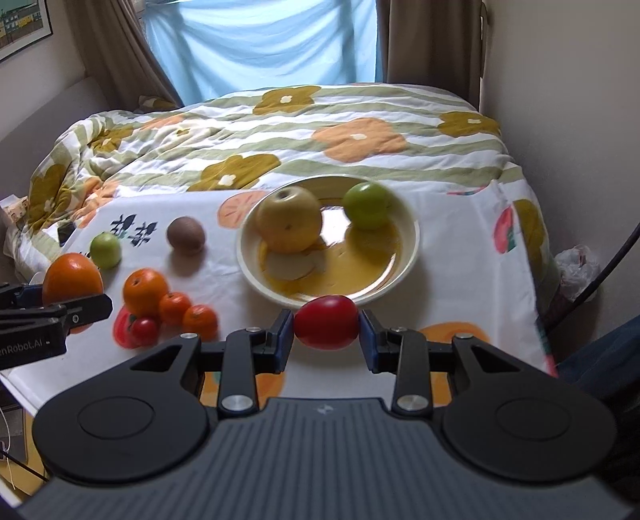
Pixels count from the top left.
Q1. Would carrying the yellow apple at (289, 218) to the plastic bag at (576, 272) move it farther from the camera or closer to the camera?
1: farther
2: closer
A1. 1: farther

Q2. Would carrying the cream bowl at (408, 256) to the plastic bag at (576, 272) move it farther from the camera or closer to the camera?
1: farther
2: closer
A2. 1: farther

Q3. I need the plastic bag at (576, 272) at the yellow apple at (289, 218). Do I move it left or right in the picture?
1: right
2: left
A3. 2: left

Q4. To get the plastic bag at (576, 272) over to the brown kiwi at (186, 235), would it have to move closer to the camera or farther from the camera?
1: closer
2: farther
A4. 1: closer

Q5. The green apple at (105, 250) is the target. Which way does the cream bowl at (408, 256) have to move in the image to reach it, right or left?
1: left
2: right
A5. 1: left

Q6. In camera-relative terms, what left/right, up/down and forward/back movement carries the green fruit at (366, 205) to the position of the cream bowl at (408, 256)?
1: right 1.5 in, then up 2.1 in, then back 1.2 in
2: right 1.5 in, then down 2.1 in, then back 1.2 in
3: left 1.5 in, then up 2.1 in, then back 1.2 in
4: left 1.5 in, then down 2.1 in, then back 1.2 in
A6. 2: right 1.5 in, then down 2.1 in, then back 1.2 in

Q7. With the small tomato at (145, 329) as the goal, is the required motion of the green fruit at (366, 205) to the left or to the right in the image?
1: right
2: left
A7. 2: left

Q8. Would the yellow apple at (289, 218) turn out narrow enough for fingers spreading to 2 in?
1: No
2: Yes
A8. 1: No

